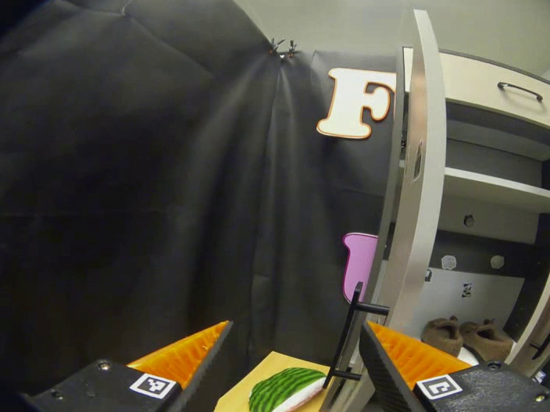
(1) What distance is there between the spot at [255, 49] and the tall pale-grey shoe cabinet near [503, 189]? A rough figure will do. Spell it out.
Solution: Eighty centimetres.
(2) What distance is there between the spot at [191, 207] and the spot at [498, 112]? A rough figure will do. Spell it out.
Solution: Sixty-nine centimetres.
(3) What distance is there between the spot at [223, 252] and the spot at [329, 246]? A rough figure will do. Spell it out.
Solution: Thirty-four centimetres.
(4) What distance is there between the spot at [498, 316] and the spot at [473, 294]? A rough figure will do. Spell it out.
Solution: Fifteen centimetres.
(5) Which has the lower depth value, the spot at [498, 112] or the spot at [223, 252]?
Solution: The spot at [498, 112].
